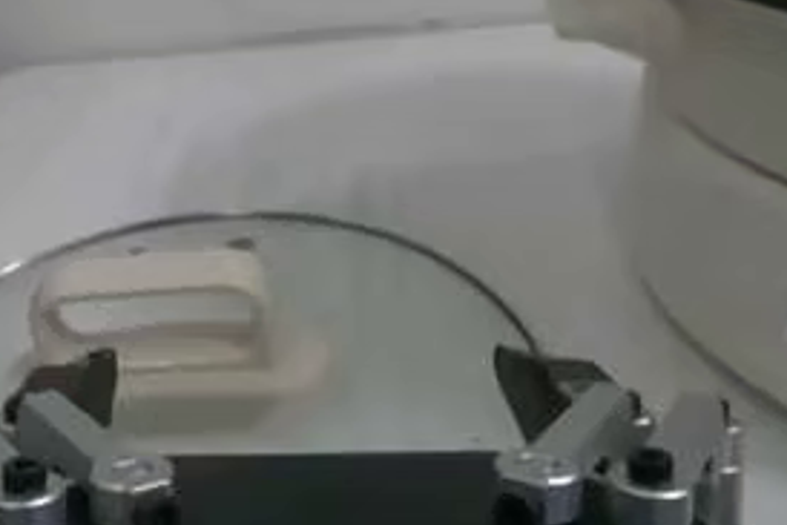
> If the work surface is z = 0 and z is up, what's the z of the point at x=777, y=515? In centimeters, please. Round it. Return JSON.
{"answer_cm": 0}
